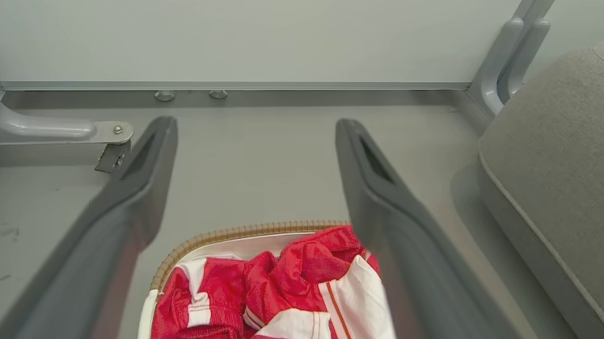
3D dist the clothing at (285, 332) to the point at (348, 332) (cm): 7.8
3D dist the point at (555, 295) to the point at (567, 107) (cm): 25.1
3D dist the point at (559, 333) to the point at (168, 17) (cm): 73.3
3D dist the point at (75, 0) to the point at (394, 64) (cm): 59.3
